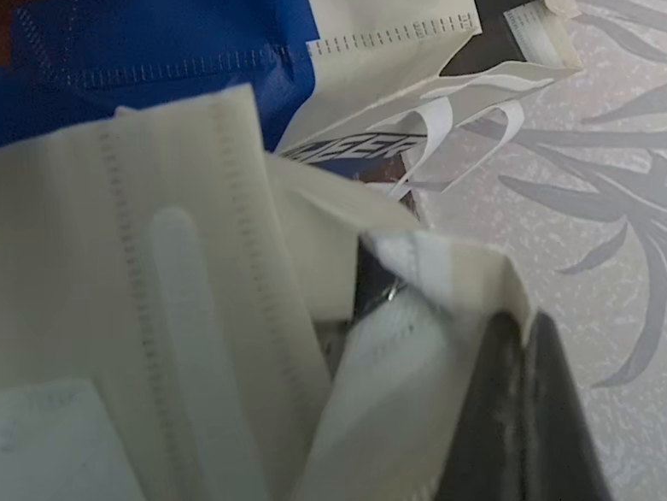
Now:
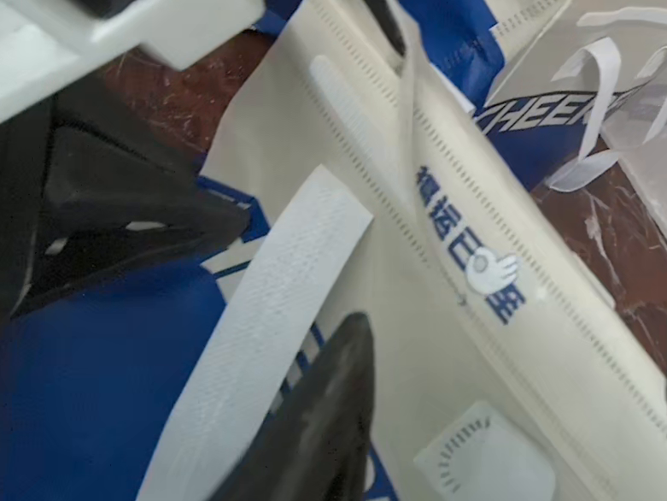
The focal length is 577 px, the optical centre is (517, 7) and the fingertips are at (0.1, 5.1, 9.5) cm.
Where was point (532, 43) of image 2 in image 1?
[357, 79]
